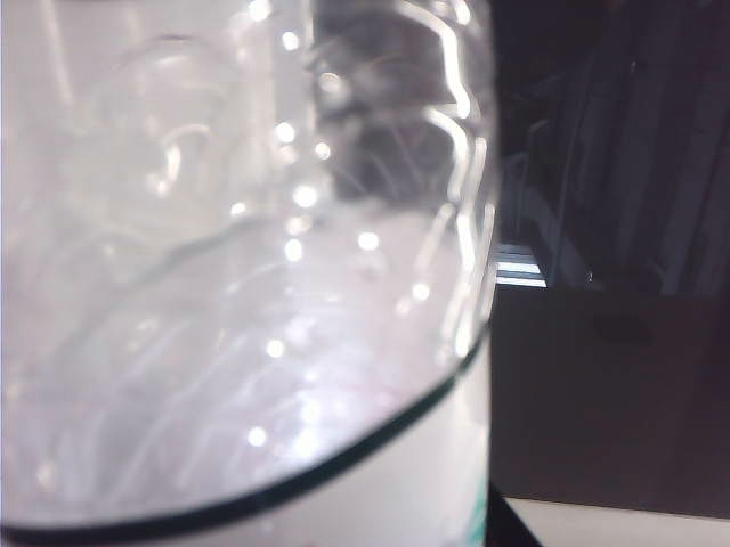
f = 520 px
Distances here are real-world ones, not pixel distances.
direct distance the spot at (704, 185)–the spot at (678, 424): 0.26 meters
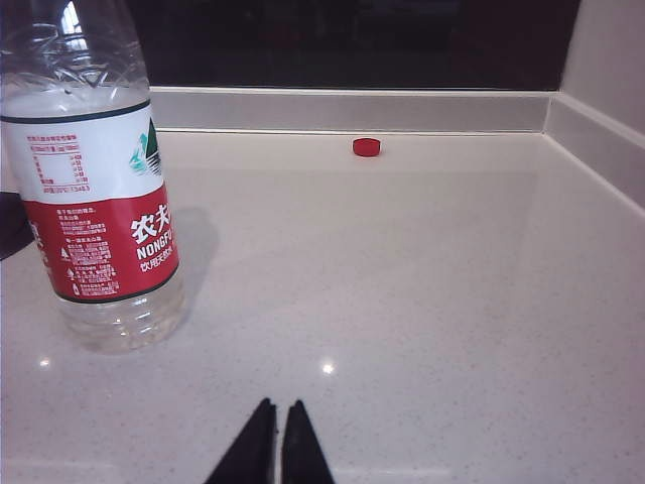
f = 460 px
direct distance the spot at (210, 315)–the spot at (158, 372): 0.05 meters
